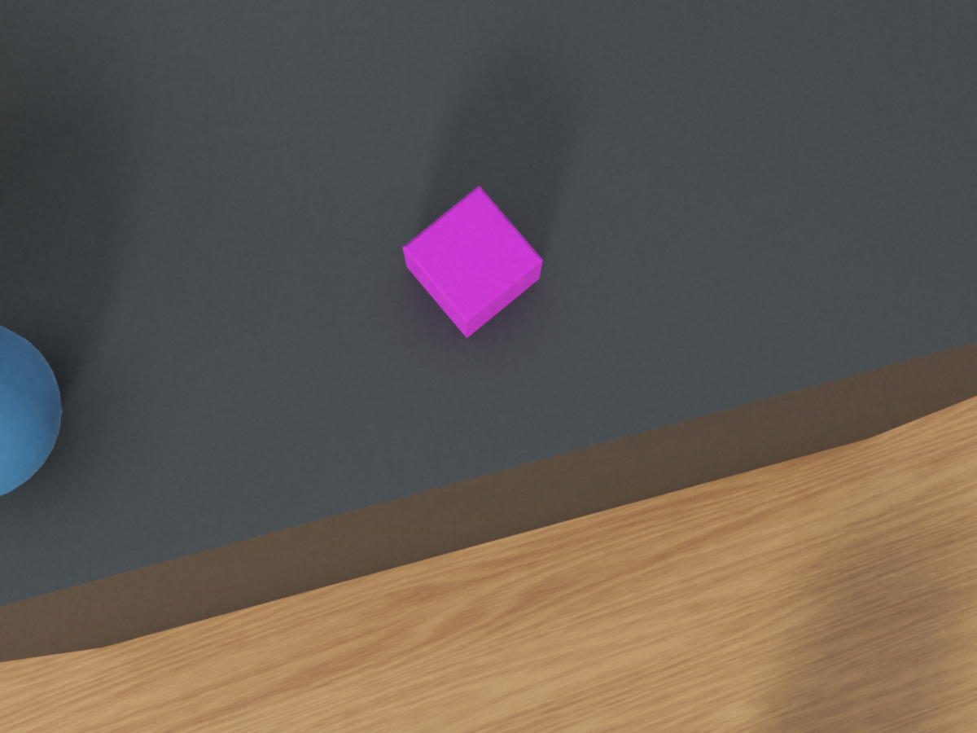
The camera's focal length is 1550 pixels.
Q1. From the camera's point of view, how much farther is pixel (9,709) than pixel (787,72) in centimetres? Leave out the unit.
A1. 47.6

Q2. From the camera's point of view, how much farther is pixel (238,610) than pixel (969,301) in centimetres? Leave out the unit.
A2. 48.9

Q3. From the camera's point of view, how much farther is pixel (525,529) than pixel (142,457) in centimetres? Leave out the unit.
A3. 46.5

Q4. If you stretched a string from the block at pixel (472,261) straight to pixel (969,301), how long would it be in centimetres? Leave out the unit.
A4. 11.9

